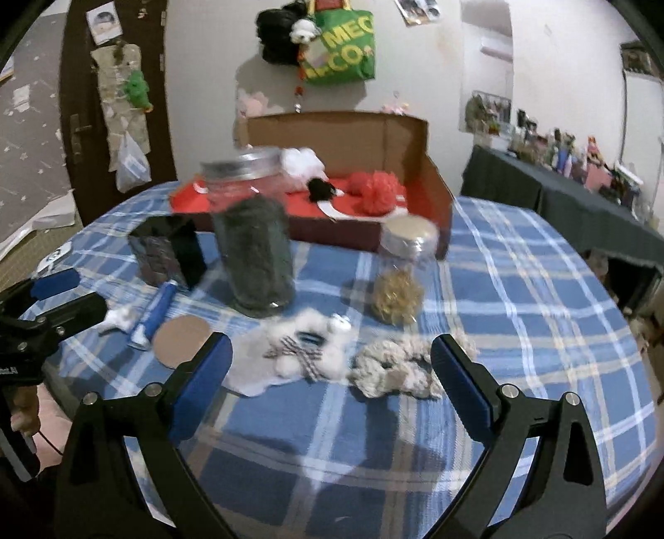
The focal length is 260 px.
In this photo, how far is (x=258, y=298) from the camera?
19.4 centimetres

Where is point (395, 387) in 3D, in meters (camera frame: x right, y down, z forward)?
(0.039, 0.073, 0.136)

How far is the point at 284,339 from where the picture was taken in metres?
0.172

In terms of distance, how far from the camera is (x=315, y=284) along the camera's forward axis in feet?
0.780

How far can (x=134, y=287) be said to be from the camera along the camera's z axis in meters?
0.227

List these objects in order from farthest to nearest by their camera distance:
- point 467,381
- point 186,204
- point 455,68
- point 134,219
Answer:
point 455,68 > point 134,219 > point 186,204 > point 467,381

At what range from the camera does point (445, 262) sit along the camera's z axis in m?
0.263

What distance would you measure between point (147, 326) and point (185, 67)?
5.663 ft

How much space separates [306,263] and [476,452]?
22.5 centimetres

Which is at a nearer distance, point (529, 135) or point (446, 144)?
point (529, 135)

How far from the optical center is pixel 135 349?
164mm

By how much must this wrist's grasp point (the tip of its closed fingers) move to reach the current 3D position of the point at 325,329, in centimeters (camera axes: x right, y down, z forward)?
(-0.4, 1.0, 5.1)

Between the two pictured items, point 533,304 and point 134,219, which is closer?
point 533,304

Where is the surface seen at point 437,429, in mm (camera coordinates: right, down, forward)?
(65, 100, 122)

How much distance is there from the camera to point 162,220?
0.711 feet

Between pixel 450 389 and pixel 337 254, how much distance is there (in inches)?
7.83

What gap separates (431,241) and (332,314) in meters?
0.098

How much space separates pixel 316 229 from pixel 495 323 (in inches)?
7.88

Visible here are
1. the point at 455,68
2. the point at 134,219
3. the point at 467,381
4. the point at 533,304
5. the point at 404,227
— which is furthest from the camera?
the point at 455,68

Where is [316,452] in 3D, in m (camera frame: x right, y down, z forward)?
(-0.008, 0.106, 0.116)

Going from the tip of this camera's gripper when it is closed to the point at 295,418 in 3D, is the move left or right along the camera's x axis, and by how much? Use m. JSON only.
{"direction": "left", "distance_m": 0.022}

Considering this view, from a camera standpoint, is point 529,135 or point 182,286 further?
point 529,135

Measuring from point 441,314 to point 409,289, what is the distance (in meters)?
0.053

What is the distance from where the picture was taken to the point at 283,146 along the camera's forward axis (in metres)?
0.478

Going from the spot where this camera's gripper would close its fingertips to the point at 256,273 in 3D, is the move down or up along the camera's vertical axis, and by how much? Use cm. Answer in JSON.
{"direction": "up", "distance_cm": 3.0}

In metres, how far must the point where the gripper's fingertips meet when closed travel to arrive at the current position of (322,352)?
0.040

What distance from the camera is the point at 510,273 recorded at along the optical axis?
0.245 m
